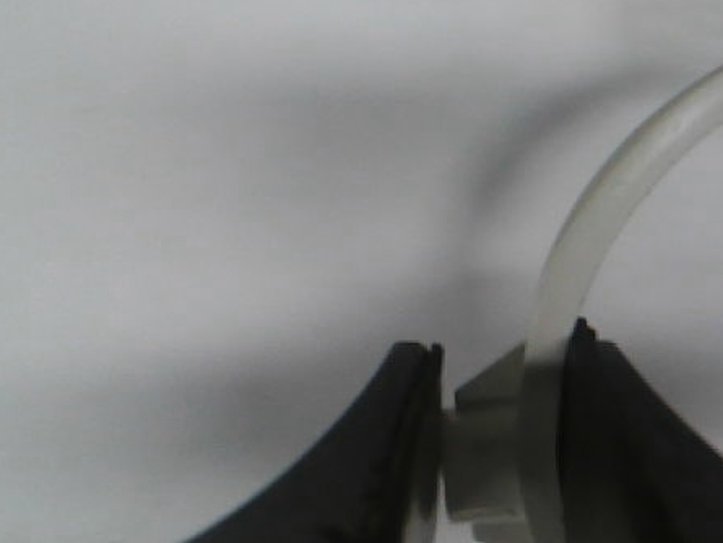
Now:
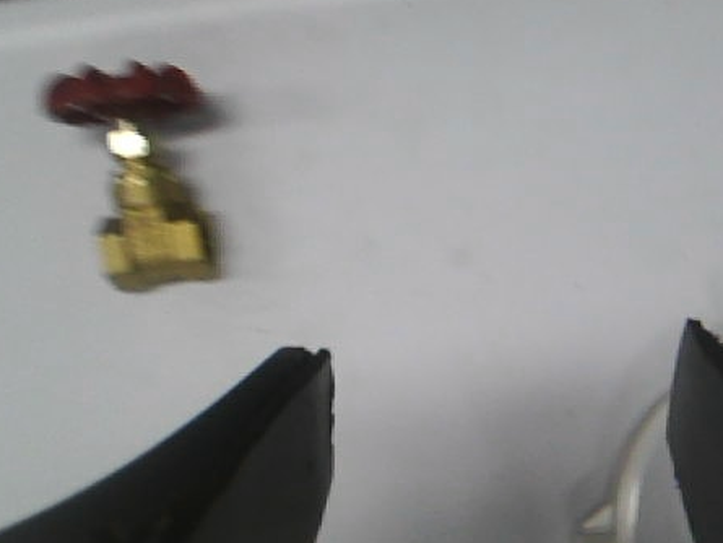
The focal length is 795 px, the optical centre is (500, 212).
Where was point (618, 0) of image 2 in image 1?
out of view
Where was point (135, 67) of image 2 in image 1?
out of view
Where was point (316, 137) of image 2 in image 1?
out of view
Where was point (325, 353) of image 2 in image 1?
on the gripper
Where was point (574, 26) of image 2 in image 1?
out of view
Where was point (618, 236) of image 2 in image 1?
out of view
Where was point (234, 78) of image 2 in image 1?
out of view
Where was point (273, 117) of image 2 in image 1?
out of view
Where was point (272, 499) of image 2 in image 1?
on the gripper
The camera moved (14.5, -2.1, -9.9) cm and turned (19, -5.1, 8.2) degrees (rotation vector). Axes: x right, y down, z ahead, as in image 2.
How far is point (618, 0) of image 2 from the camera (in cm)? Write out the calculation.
Same point in image 1: out of view, so can't triangulate
Depth: about 33.7 cm
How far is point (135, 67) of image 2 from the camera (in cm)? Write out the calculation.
Same point in image 1: out of view, so can't triangulate
Depth: about 26.8 cm
